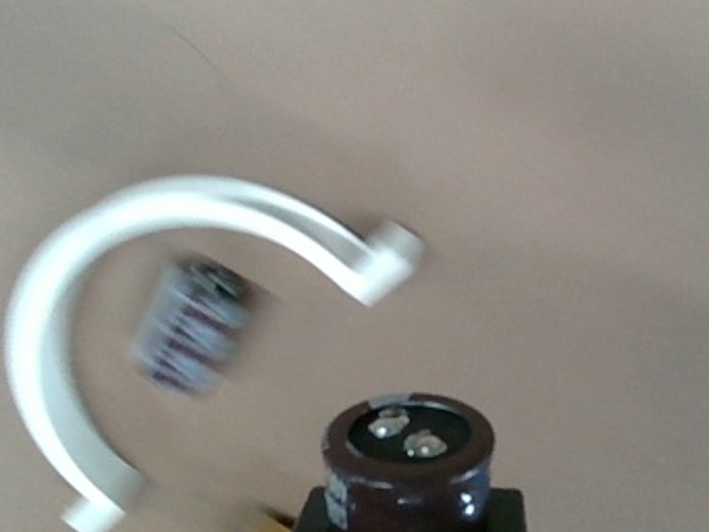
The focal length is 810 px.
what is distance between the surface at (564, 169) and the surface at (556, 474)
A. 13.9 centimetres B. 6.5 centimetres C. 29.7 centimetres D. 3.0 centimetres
A. 13.9 centimetres
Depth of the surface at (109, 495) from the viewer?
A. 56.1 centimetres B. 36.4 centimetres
B. 36.4 centimetres
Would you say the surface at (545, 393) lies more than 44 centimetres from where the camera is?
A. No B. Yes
A. No
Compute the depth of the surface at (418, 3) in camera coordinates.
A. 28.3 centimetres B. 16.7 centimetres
A. 28.3 centimetres
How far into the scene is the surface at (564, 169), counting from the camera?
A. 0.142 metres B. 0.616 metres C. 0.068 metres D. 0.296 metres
D. 0.296 metres
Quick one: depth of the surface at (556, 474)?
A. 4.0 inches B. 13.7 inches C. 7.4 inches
B. 13.7 inches
